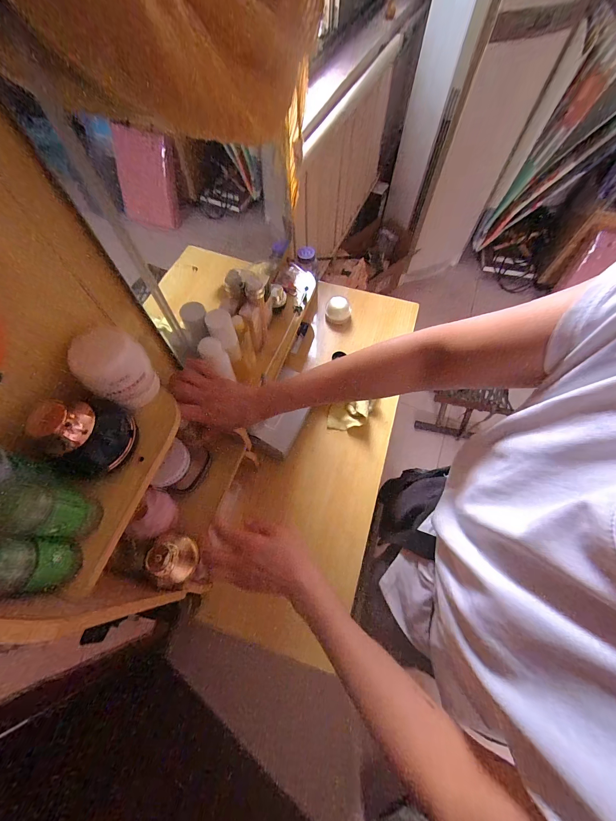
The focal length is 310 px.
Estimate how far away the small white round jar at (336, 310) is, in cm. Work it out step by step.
Endpoints: (338, 296), (338, 324)
Real span ≈ 7.7 cm
Apparent span = 324 - 296 = 28 px
Distance from the camera = focal length × real span / apparent span = 310 × 7.7 / 28 = 85.2 cm
